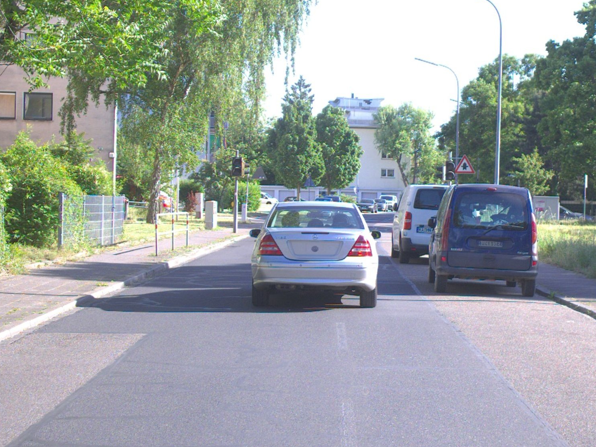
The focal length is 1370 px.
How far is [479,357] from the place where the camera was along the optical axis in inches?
519

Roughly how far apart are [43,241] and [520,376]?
1839 cm

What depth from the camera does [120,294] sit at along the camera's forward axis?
20801 millimetres

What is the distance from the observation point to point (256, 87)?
53763 millimetres

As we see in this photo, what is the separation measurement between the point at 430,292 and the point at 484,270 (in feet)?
3.34

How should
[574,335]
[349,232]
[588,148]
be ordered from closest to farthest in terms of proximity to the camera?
[574,335], [349,232], [588,148]

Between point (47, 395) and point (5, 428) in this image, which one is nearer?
point (5, 428)

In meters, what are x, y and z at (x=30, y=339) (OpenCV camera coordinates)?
(-2.79, 1.20, 14.35)

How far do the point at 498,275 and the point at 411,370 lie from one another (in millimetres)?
9661

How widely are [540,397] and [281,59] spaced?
4404 cm

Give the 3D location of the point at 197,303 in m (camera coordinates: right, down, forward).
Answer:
(-1.39, 1.09, 18.95)

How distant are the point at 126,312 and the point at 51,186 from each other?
11765mm

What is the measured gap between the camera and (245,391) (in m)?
10.6

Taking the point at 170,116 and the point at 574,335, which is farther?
the point at 170,116

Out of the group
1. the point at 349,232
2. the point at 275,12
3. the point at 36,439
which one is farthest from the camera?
the point at 275,12

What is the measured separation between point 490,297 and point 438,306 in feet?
6.80

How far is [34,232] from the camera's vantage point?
93.7 feet

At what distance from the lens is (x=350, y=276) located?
17.1 metres

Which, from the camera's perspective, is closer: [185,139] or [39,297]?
[39,297]

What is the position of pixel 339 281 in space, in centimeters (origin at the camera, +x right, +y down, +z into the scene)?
(52, 72, 1715)

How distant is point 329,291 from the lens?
18.0 m

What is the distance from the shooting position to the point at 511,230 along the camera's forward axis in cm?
2162

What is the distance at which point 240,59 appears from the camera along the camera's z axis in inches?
1913
